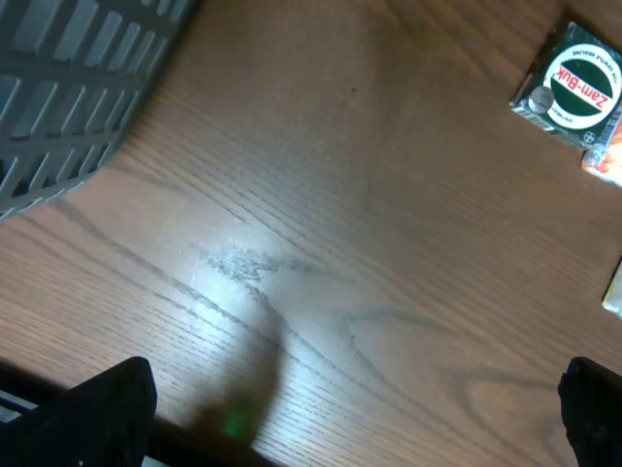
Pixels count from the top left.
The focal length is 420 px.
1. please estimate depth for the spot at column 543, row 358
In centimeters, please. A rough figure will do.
Approx. 34 centimeters.
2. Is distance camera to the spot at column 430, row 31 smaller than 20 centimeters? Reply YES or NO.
NO.
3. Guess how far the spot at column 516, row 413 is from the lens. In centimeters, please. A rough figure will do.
Approx. 35 centimeters.
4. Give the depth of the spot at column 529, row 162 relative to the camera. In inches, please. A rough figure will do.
Approx. 12 inches.
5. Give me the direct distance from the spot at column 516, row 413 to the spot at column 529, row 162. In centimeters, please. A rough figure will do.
Approx. 22 centimeters.
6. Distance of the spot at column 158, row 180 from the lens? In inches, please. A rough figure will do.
Approx. 13 inches.
